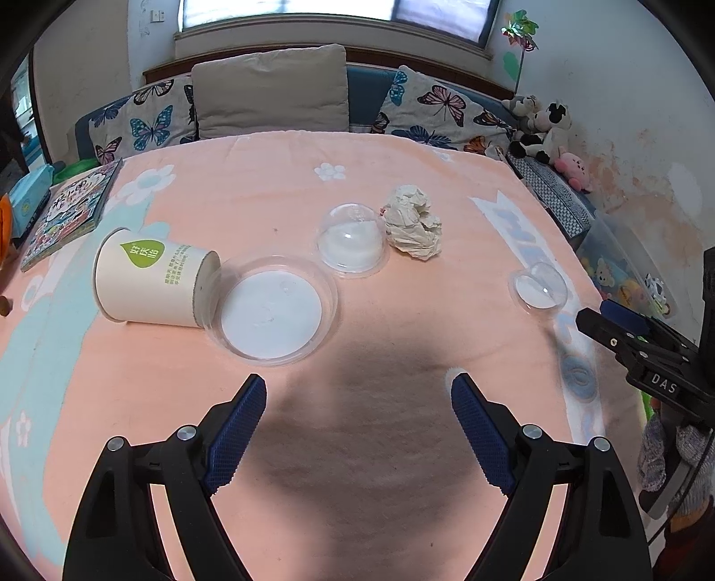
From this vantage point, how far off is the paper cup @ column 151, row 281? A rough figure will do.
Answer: ~13 centimeters
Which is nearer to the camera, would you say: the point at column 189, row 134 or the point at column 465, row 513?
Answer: The point at column 465, row 513
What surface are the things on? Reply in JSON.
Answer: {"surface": "table covered with a pink cloth"}
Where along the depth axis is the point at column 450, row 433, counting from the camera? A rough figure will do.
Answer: ~16 centimeters
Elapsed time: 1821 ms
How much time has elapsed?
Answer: The elapsed time is 1821 ms.
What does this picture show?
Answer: A black gripper reaches over a table with a pink cloth, on which lie a paper cup, clear plastic containers and a crumpled piece of paper, with cushions behind and another gripper at the right.
